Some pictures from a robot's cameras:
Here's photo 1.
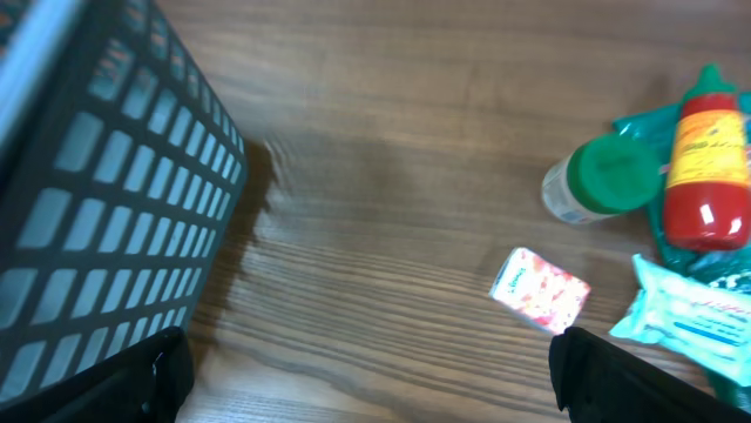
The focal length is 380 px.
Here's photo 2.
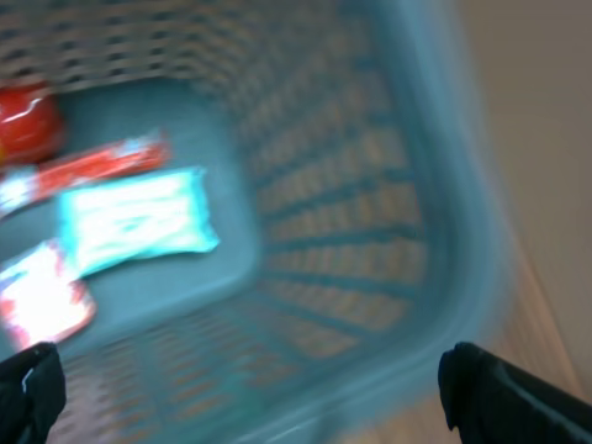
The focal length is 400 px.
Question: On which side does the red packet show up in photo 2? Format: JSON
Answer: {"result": "left"}

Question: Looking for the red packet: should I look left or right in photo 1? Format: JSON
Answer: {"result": "right"}

